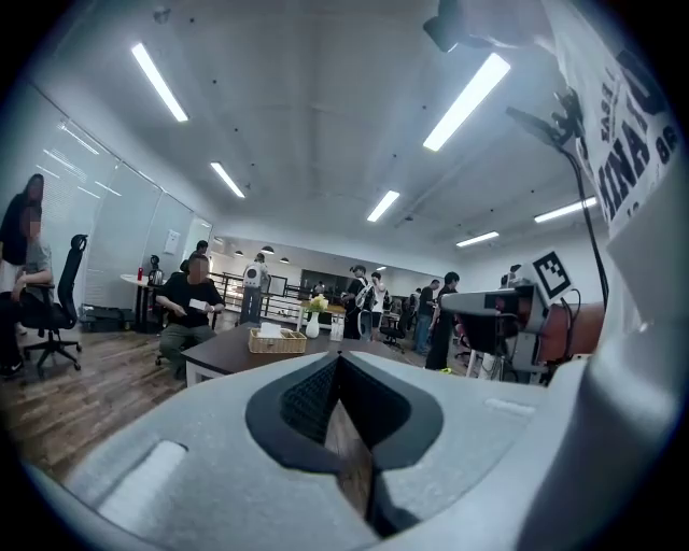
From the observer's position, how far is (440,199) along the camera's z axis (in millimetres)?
3191

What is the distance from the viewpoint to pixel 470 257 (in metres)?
4.732

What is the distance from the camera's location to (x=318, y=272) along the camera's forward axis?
566.6 centimetres

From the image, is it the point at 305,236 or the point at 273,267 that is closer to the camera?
the point at 305,236

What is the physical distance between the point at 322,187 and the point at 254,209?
2135 mm

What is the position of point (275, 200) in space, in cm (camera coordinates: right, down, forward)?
(-196.2, -216.1, 437.9)

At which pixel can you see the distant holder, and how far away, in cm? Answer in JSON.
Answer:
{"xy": [278, 342], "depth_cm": 79.1}

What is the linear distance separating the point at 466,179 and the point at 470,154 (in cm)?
73.7

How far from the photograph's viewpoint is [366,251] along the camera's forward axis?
4.640m

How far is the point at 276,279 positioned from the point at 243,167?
283.7 centimetres

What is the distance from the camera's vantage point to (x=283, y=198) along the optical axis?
14.497 feet

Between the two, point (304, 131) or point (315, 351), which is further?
point (304, 131)

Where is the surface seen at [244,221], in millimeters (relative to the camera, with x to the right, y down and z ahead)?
(-2821, -1538, 4230)

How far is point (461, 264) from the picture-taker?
5.093 metres

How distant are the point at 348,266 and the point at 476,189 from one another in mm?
4360

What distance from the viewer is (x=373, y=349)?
118.5cm

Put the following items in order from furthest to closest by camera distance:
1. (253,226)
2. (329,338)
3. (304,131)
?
(253,226)
(304,131)
(329,338)

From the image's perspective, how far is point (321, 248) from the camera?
4470 millimetres
